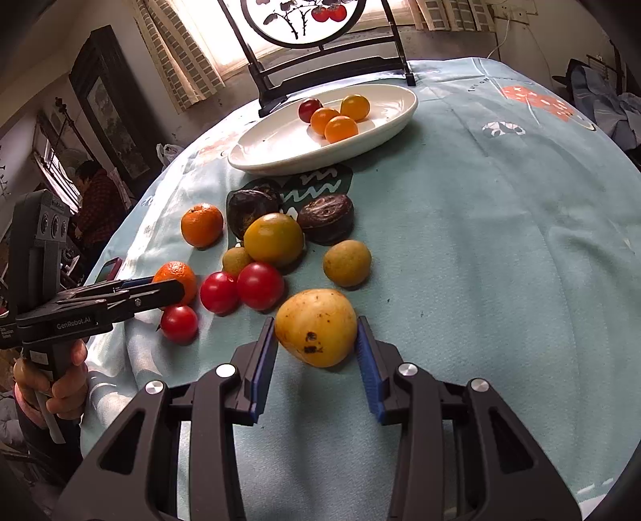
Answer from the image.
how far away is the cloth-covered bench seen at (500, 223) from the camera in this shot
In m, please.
About 0.129 m from the camera.
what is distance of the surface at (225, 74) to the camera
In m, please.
0.975 m, roughly.
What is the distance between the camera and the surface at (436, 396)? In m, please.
Maybe 0.060 m.
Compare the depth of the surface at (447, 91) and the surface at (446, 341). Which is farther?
The surface at (447, 91) is the farther one.
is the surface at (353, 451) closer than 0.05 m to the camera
No
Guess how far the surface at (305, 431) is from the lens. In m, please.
The surface at (305, 431) sits about 0.101 m away.
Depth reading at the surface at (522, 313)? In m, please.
Maybe 0.092 m.
